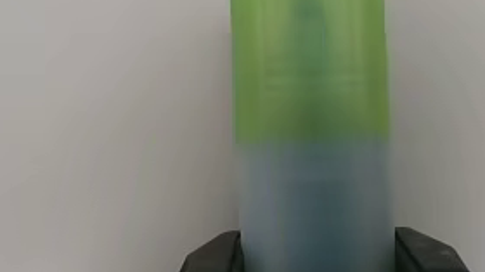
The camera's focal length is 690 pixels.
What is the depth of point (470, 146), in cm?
14.9
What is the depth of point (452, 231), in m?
0.15
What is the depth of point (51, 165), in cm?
17.0
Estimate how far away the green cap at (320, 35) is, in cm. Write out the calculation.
Actual span ≈ 2.3 cm
Opposite edges: (232, 39), (383, 33)
Apparent span = √((383 - 232)² + (39 - 33)²) = 151 px
Distance from the camera = focal length × actual span / apparent span = 690 × 2.3 / 151 = 10.5 cm
